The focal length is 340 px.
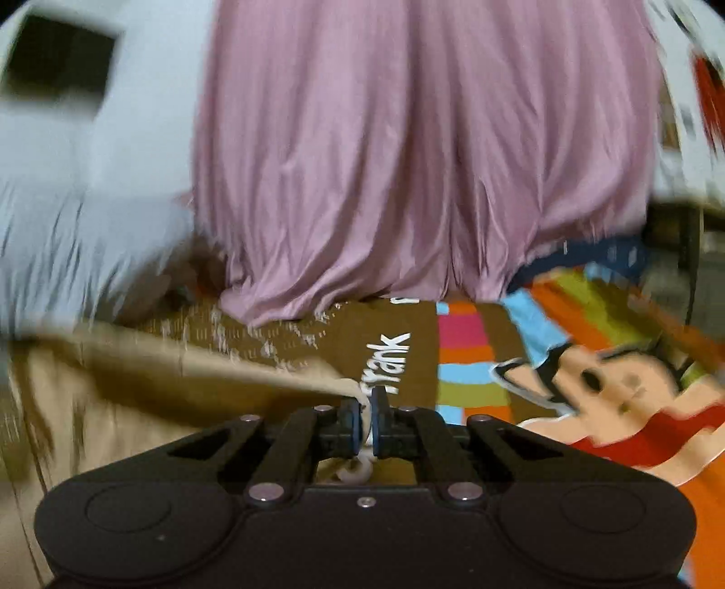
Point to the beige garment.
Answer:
(136, 362)

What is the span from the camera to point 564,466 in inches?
2.33

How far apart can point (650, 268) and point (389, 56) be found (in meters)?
0.921

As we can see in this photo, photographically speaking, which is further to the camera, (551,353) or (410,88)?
(410,88)

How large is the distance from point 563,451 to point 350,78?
0.985 metres

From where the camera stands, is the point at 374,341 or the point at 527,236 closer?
the point at 374,341

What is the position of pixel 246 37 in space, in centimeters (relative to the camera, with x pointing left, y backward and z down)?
(41.9, -83.6, -96.4)

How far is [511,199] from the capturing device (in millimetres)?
916

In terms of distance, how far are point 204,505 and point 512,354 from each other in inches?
20.65

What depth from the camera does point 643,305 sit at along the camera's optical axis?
1.404ft

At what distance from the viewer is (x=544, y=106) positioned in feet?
2.598

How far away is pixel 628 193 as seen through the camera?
80.5 centimetres

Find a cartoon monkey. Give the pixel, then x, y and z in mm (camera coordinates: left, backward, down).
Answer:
[603,385], at (-295, -341, 89)

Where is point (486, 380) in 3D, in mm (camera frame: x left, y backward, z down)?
(-163, -437, 91)

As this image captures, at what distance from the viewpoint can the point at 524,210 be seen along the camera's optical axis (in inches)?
35.81

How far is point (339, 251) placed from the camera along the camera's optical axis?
0.827m

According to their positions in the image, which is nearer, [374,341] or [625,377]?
[625,377]

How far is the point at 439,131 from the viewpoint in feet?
2.739

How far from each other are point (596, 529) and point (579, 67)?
128.1 cm
